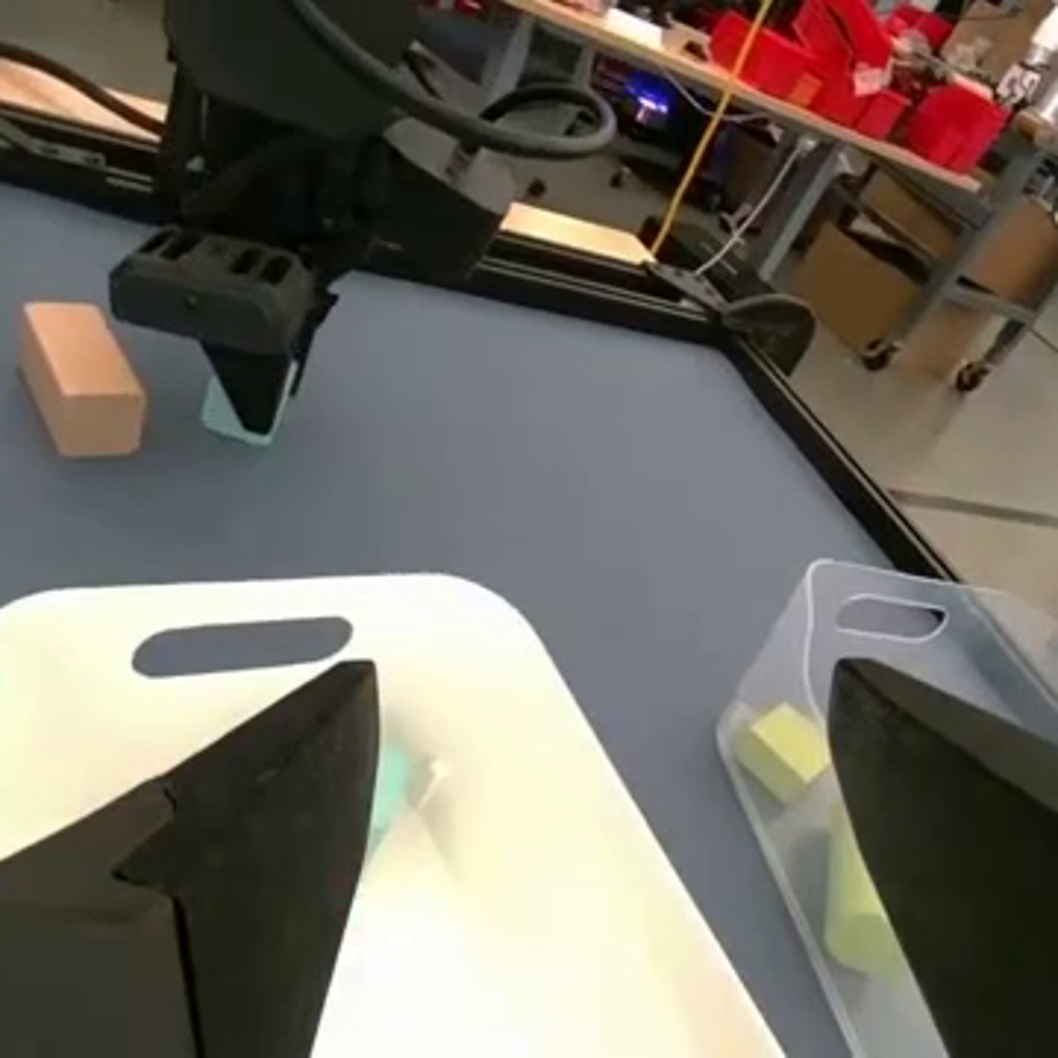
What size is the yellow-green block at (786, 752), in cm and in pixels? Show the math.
Actual size ≈ 2.9 cm
Edges: (757, 723), (815, 781)
Size in pixels = √((815 - 757)² + (781 - 723)²) = 82 px
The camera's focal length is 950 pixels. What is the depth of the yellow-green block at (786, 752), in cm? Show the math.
Depth = focal length × actual size / size in pixels = 950 × 2.9 / 82 = 33.6 cm
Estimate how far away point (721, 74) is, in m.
2.23
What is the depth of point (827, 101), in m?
2.41
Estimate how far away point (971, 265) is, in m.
3.09
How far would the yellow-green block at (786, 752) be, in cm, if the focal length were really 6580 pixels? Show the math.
Depth = focal length × actual size / size in pixels = 6580 × 2.9 / 82 = 232.7 cm
